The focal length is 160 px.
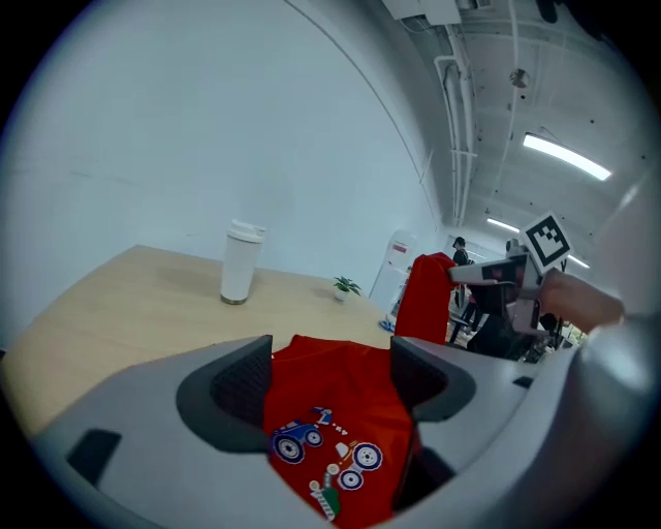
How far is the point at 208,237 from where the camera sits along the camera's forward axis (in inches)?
21.49

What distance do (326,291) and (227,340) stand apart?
44.8 centimetres

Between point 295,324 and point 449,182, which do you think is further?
point 449,182

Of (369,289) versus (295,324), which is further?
(369,289)

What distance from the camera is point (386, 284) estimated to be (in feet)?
6.048

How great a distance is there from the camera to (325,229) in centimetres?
101.9

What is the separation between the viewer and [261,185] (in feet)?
2.054

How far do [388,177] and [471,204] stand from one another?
4.455 m

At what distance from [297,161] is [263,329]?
760 mm

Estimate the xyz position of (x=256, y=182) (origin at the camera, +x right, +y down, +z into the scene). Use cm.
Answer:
(-33.7, -35.7, 60.5)

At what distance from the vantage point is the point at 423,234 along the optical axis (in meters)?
2.915

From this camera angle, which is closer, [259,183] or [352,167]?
[259,183]

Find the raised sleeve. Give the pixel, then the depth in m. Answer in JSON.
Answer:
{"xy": [423, 294], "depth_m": 0.233}

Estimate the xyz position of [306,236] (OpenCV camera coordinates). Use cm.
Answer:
(-16.1, -16.3, 92.4)

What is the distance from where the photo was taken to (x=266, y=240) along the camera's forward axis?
75.2 cm

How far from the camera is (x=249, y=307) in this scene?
358 mm

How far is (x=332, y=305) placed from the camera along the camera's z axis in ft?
1.776

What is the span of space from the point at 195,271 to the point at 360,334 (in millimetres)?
540
